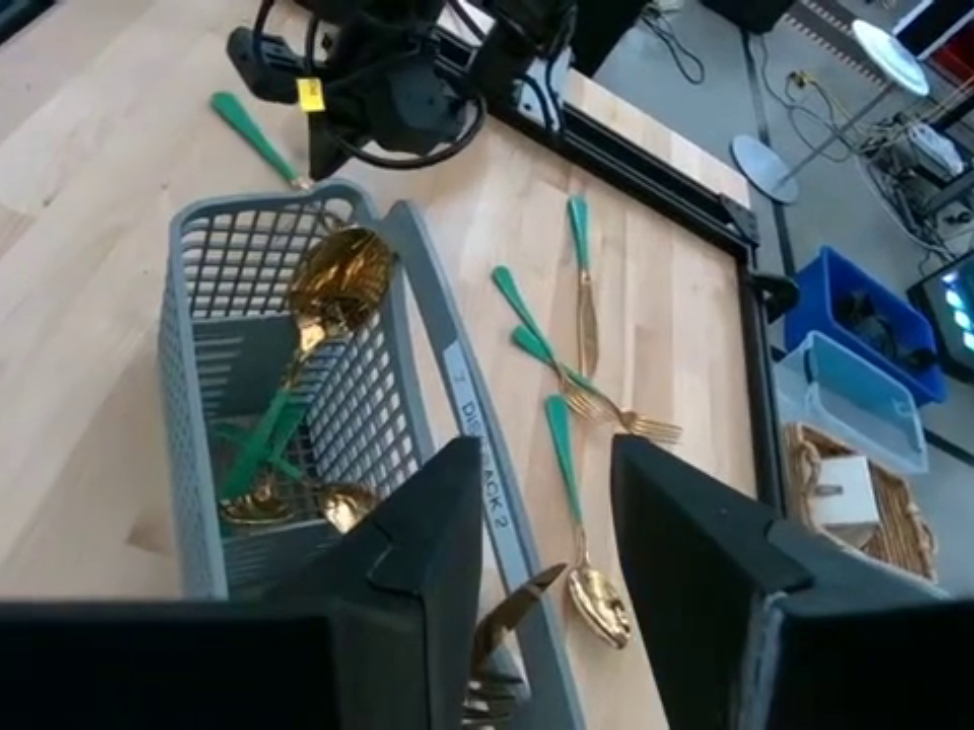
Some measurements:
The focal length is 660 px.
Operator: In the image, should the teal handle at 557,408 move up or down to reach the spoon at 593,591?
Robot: down
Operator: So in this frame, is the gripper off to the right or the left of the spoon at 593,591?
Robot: left
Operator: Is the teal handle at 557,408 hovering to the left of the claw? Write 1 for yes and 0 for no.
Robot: 0
